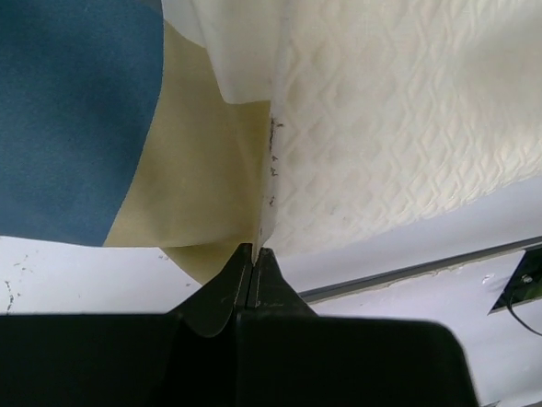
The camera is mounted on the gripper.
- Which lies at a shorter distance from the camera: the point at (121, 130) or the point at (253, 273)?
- The point at (253, 273) is closer.
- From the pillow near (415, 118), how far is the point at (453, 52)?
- Roughly 3.8 cm in a straight line.
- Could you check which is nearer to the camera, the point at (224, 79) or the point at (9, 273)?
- The point at (224, 79), I think.
